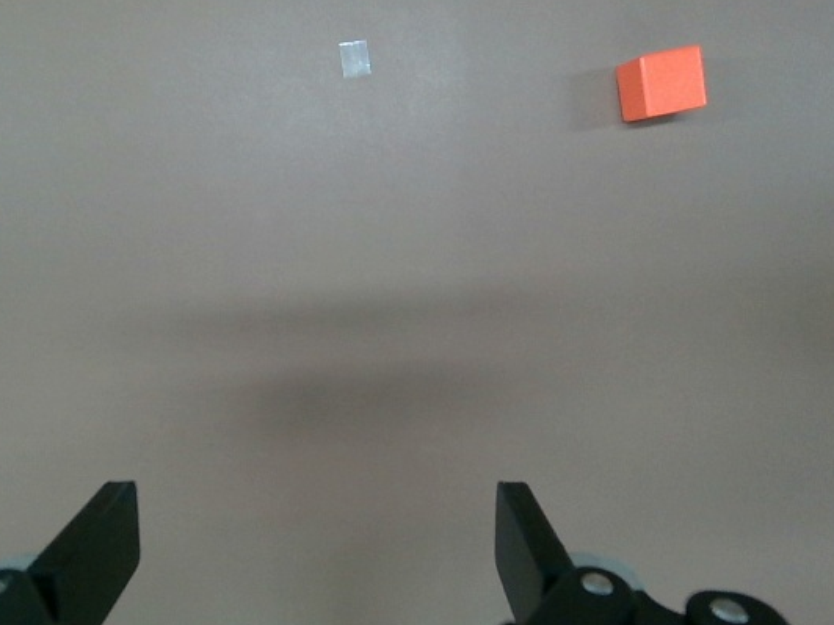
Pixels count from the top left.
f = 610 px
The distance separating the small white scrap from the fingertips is 438mm.
